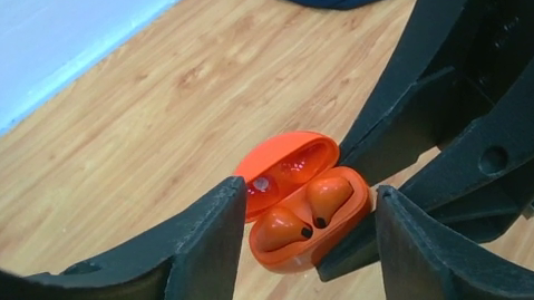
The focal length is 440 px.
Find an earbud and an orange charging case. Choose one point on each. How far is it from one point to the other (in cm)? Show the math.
Earbud: at (327, 193), depth ≈ 15.0 cm
Orange charging case: at (282, 165), depth ≈ 15.3 cm
Difference across the image ≈ 1.8 cm
Depth difference = 15.3 - 15.0 = 0.3 cm
Total distance = √(difference across the image² + depth difference²) = √(1.8² + 0.3²) = 1.8 cm
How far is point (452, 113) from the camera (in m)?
0.181
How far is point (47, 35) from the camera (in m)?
0.588
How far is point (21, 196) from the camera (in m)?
0.497
